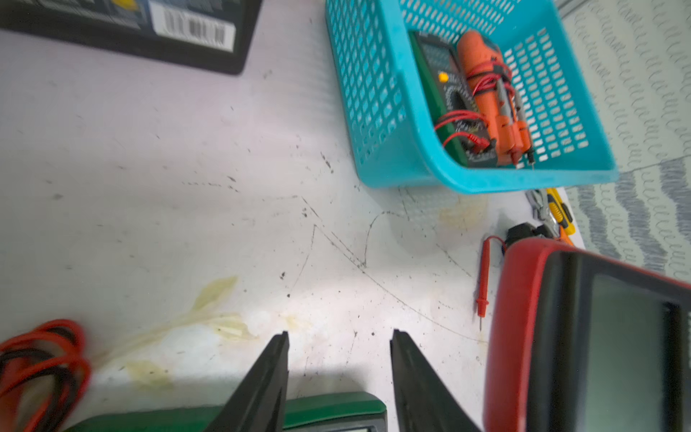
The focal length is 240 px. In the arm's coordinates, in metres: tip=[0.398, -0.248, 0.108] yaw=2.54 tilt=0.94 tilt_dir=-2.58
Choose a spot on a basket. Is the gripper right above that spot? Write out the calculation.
Basket: at (399, 155)
Going straight down, the gripper lands at: (283, 332)
Gap right in the picture ≈ 0.049 m
Gap up in the picture ≈ 0.103 m
Picture right, in the arm's axes = (cos(yaw), sin(yaw)) = (cos(2.54), sin(2.54)) = (-0.824, 0.566)
Picture up, in the arm's axes = (-sin(yaw), cos(yaw)) = (-0.566, -0.824)
Move = gap right * picture right + gap up * picture up = 0.049 * (-0.824, 0.566) + 0.103 * (-0.566, -0.824) = (-0.099, -0.057) m
Goal = tip + move = (0.398, -0.248) + (-0.099, -0.057) = (0.299, -0.305) m
Length of the move = sqrt((-0.099)^2 + (-0.057)^2) = 0.114 m
Lined up (within 0.02 m)? 0.114 >= 0.02, so no
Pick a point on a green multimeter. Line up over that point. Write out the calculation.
Green multimeter: at (442, 77)
Going straight down, the gripper lands at: (283, 332)
Gap right in the picture ≈ 0.151 m
Gap up in the picture ≈ 0.245 m
Picture right, in the arm's axes = (cos(yaw), sin(yaw)) = (cos(2.54), sin(2.54)) = (-0.824, 0.566)
Picture up, in the arm's axes = (-sin(yaw), cos(yaw)) = (-0.566, -0.824)
Move = gap right * picture right + gap up * picture up = 0.151 * (-0.824, 0.566) + 0.245 * (-0.566, -0.824) = (-0.263, -0.116) m
Goal = tip + move = (0.398, -0.248) + (-0.263, -0.116) = (0.135, -0.364) m
Length of the move = sqrt((-0.263)^2 + (-0.116)^2) = 0.287 m
Lined up already (within 0.02 m)? 0.287 >= 0.02, so no
